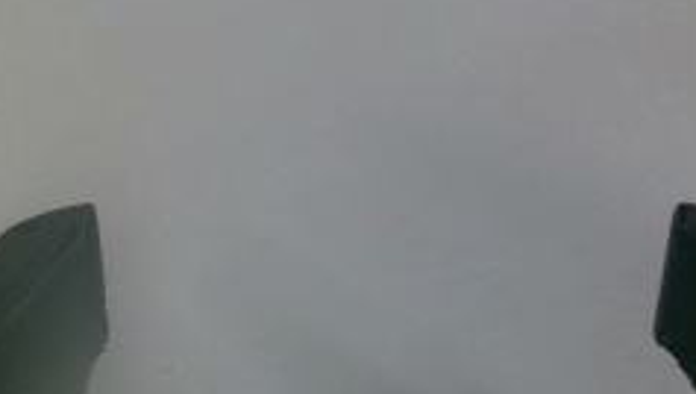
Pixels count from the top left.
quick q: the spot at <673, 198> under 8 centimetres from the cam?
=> No
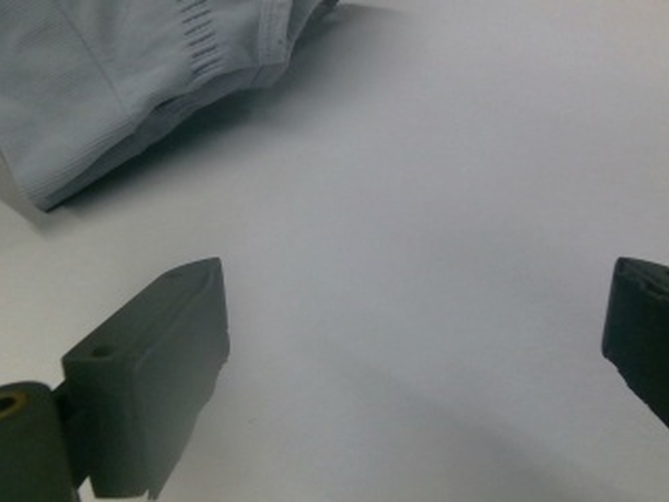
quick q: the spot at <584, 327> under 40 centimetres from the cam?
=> Yes
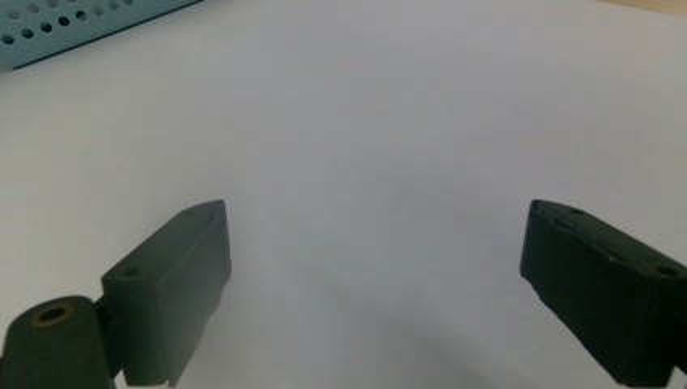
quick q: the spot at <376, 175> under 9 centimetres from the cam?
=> No
